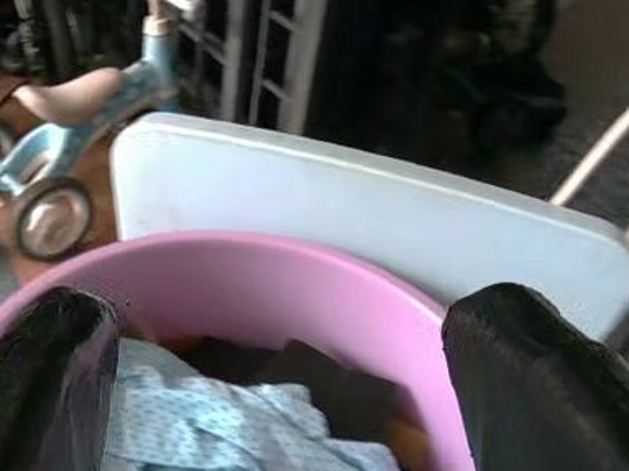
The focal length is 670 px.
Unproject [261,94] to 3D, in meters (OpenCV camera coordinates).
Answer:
(-0.112, -0.290, 1.395)

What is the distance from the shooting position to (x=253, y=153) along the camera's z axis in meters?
0.49

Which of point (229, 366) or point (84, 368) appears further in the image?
point (229, 366)

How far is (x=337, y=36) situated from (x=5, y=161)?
2.295ft

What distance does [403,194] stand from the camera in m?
0.48

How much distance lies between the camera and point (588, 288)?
47.5 centimetres

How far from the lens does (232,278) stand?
1.624 ft

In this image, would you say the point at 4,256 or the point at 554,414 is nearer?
the point at 554,414

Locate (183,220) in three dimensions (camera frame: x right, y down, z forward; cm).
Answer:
(-10.3, -1.2, 51.7)

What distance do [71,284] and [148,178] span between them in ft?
0.38

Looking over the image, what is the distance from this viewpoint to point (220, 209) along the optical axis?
0.51 metres

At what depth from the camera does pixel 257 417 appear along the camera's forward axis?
39.8 centimetres

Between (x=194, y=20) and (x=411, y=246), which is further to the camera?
(x=194, y=20)

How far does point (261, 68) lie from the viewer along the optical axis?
1.37 meters

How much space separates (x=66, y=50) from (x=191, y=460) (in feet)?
4.14

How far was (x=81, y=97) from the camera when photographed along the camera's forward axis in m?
1.28

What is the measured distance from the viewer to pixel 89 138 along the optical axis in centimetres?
132.4

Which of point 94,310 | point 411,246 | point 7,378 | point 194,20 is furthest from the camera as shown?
point 194,20

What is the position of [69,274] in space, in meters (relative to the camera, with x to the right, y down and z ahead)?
(-0.161, 0.026, 0.425)

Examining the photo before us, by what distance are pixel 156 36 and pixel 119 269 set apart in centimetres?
103.4

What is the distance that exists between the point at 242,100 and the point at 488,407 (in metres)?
1.36

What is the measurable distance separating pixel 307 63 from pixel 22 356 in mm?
1205

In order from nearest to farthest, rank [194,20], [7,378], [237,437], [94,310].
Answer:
[7,378]
[94,310]
[237,437]
[194,20]
